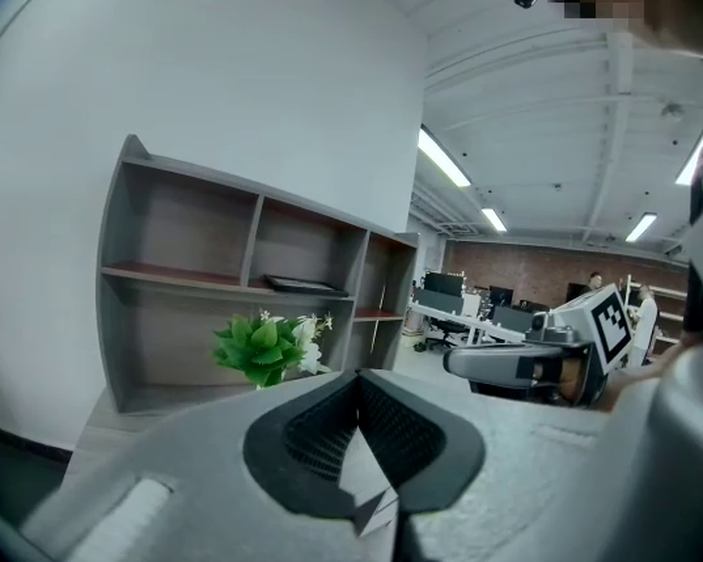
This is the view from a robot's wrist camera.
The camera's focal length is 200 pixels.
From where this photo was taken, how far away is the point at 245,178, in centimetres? 44.9 centimetres
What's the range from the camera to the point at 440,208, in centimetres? 369.6 centimetres
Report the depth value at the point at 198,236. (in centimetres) 42.7 centimetres
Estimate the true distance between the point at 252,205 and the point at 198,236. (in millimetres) 160 millimetres
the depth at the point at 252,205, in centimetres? 45.7 centimetres
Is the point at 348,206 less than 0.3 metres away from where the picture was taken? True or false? false
